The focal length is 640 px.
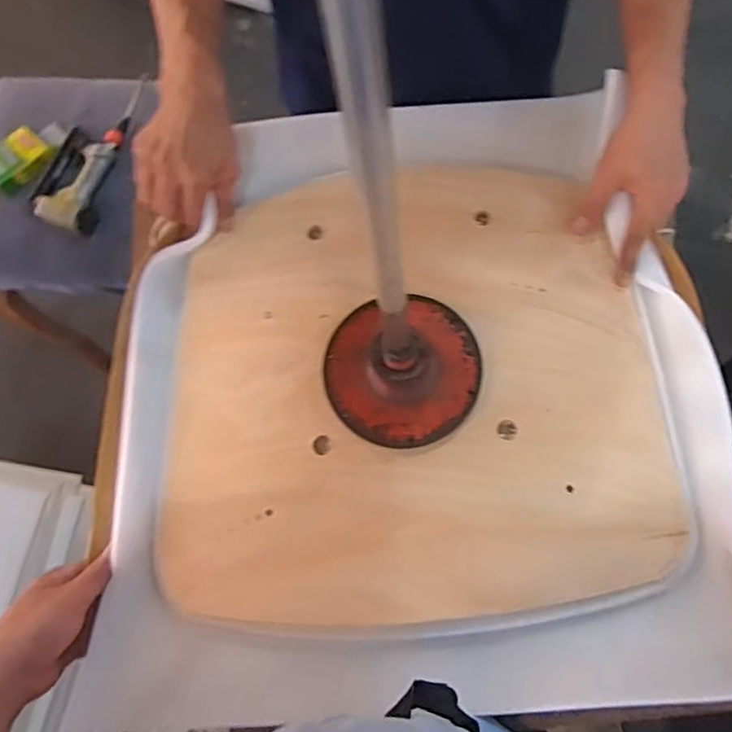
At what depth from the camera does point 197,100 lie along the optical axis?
61.0 cm

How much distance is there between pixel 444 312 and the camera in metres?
0.602

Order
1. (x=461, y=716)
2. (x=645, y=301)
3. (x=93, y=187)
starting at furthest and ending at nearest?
1. (x=93, y=187)
2. (x=645, y=301)
3. (x=461, y=716)

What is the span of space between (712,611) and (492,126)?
1.667 feet

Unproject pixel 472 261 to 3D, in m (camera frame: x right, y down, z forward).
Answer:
(0.106, -0.102, 0.621)

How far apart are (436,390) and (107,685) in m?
0.379

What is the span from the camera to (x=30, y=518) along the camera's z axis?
2.931 ft

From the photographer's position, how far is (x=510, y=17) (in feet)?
2.033

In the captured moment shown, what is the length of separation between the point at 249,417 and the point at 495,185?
34.3 cm

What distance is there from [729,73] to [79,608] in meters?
2.283

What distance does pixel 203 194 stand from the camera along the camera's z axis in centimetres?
63.1

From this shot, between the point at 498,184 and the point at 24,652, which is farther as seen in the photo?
the point at 498,184

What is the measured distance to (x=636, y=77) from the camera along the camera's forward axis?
58.9 cm

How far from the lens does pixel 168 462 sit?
2.010 ft

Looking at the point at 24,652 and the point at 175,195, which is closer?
the point at 24,652

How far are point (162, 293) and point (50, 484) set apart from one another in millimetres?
433

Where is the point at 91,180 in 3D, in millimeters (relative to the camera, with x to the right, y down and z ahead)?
(-497, -337, 1213)

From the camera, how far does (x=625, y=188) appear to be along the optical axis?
60.3 cm

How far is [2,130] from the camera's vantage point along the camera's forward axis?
129.1 cm

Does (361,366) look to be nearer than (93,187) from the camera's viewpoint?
Yes

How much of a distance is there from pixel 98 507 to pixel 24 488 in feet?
1.184

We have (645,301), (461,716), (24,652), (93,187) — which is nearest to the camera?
(461,716)

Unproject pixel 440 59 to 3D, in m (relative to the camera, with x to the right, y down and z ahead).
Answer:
(0.075, -0.303, 0.635)
